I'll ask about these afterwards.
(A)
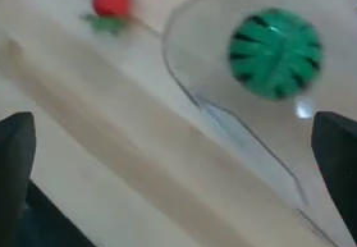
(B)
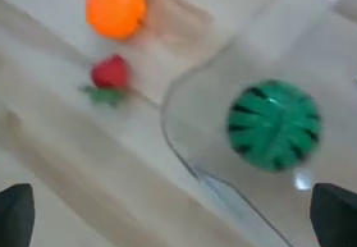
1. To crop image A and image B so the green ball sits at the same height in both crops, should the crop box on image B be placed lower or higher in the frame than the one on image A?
lower
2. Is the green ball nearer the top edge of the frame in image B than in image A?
no
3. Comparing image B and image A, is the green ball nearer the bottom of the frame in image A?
no
